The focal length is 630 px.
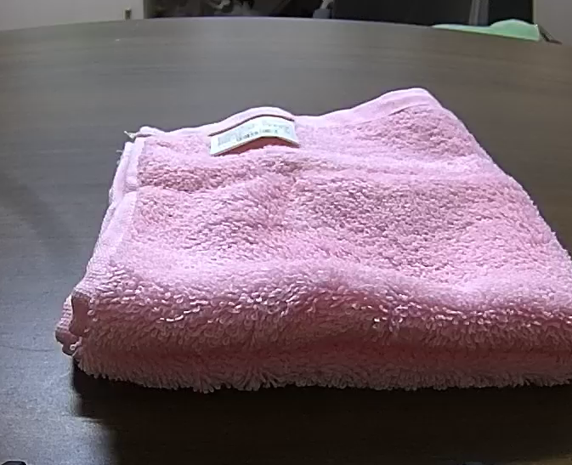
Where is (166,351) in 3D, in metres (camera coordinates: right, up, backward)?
(-0.031, -0.031, -0.162)

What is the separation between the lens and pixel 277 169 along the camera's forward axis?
0.802 feet

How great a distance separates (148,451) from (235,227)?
84mm

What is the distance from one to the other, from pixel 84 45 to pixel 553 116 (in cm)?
39.8

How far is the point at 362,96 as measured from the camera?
42.3cm

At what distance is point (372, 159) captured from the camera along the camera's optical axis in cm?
26.1

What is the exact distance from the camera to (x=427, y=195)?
9.21 inches

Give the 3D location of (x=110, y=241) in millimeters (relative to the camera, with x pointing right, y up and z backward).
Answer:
(-53, -2, -189)

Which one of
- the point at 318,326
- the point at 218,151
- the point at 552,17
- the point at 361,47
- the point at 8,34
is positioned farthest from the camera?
the point at 552,17

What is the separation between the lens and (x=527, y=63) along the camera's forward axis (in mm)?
551

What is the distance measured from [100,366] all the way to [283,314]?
0.176 feet

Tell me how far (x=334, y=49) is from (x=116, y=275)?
16.42 inches

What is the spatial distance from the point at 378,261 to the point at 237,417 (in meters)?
0.070

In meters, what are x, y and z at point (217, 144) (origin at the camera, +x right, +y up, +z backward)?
(-0.030, 0.039, -0.279)

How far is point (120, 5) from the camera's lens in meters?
1.515

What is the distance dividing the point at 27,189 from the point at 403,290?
8.14 inches

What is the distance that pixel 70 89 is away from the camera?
432 mm

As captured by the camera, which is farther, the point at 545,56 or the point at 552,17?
the point at 552,17

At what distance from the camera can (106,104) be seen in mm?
404

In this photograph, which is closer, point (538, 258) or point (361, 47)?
point (538, 258)

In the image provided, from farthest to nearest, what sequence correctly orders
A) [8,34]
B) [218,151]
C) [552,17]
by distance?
[552,17] → [8,34] → [218,151]

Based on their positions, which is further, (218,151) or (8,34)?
(8,34)

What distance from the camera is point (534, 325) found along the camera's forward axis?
17.1 centimetres
